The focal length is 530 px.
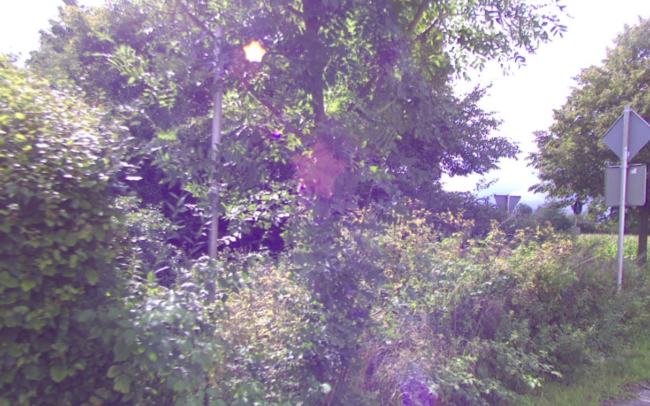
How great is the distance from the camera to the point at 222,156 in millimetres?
3650

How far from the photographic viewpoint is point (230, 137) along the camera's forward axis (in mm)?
3572

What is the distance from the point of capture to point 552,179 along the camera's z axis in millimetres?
25290

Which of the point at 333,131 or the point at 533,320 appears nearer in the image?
the point at 333,131

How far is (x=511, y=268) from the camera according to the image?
211 inches

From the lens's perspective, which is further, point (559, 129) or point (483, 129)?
point (559, 129)

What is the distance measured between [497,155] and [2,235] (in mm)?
11805

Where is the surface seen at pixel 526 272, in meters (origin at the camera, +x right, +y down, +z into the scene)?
(2.15, 0.71, 5.61)

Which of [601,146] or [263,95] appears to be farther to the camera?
[601,146]

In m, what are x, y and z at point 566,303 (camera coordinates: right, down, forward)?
(3.10, 1.24, 6.73)

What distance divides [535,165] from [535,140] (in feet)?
5.41

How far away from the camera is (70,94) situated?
329 centimetres

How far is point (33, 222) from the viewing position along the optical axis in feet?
7.76

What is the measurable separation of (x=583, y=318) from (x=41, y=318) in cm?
879

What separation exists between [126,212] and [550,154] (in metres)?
22.3

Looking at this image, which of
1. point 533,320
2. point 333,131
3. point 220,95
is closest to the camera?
point 333,131

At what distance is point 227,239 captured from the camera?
13.7 ft

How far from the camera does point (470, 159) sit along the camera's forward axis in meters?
12.7

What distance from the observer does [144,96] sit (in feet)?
10.7

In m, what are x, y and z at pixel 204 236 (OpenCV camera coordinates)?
(-0.65, 0.18, 2.88)

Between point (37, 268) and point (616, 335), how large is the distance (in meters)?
7.37

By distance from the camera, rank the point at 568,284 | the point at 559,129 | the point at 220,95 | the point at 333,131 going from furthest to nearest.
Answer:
the point at 559,129 → the point at 568,284 → the point at 220,95 → the point at 333,131

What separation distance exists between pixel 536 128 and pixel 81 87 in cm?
2285
